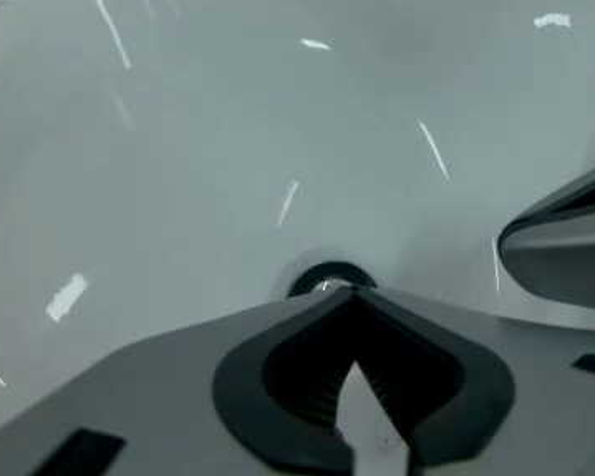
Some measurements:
- i need the depth for pixel (484, 183)
(in millimeters) No need to be exact. Answer in JSON.
- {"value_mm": 157}
- what depth is pixel (353, 82) at
(in millimeters) No need to be exact. Answer in JSON.
- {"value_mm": 162}
- Could you estimate how far pixel (552, 282) is from the camera? (in millimeters) No need to be exact. Answer in JSON.
- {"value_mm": 60}
- Checking: how far is pixel (221, 166) from my camera right now? (in millimeters) No need to be exact. Answer in JSON.
- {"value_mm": 161}
- camera to pixel (403, 43) distance pls
(in millimeters) No need to be exact. Answer in JSON.
- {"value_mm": 146}
- Tell me the distance from the viewpoint to pixel (416, 133). (in millimeters) No need to be exact. Answer in JSON.
- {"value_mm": 166}
- What's the 3D distance pixel (403, 43) to pixel (416, 133)? (in millimeters) No need to be exact. Answer in JSON.
- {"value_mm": 77}
- depth from camera for pixel (191, 88)
(in millimeters) No need to be exact. Answer in JSON.
- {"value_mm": 161}
